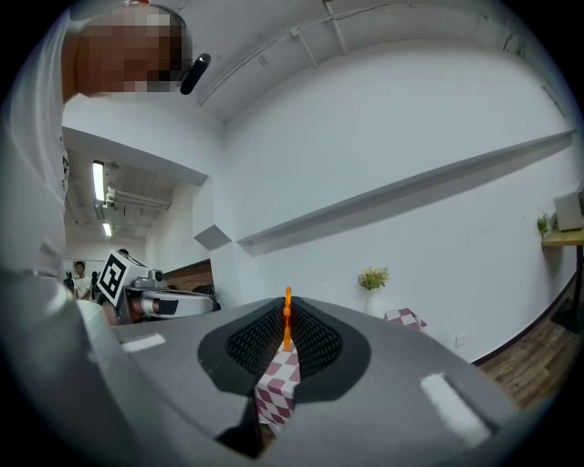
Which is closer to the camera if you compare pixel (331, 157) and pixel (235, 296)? pixel (331, 157)
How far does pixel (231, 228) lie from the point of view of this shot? approx. 43.9 in
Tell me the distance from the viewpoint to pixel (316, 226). approx. 37.9 in
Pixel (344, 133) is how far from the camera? approx. 29.8 in
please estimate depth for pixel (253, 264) approx. 47.1 in
